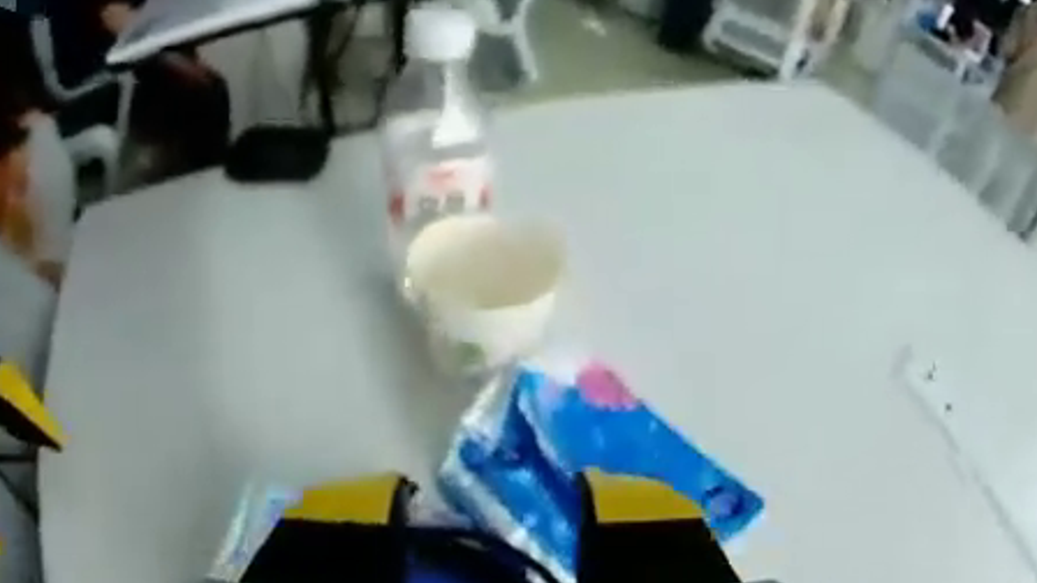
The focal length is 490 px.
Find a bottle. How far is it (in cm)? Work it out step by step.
Pixel: (434, 128)
Edges: (383, 140), (484, 130)
Size in pixels = √((484 − 383)² + (140 − 130)²) = 101 px
Actual size ≈ 4.8 cm
Depth = focal length × actual size / size in pixels = 490 × 4.8 / 101 = 23.3 cm
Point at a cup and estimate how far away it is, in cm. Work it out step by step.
Pixel: (484, 274)
Edges: (484, 216), (484, 371)
Size in pixels = 371 − 216 = 155 px
Actual size ≈ 7.5 cm
Depth = focal length × actual size / size in pixels = 490 × 7.5 / 155 = 23.7 cm
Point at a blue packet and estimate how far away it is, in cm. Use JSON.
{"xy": [540, 429], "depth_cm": 21.0}
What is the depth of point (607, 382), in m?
0.247
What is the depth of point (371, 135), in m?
0.453
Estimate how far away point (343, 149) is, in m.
0.434
